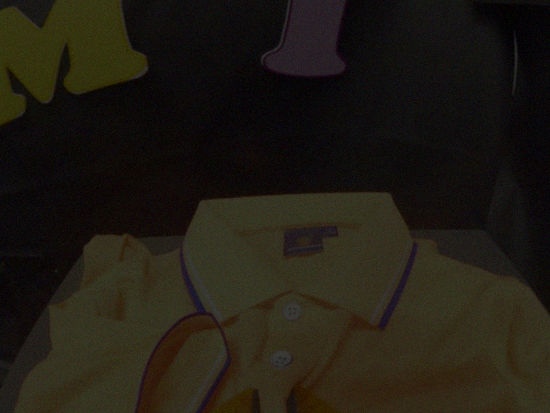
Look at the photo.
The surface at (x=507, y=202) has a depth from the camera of 49.8 cm.
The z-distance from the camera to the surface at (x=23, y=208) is 58.5 cm.
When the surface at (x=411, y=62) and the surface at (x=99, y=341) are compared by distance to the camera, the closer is the surface at (x=99, y=341).
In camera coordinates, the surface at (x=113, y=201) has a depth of 59.4 cm.
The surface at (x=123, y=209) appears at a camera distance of 60.1 cm.
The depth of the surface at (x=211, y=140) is 55.3 cm.
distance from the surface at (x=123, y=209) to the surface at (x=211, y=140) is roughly 23.6 cm
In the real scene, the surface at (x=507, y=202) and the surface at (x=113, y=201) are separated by 75.6 cm, point to point.
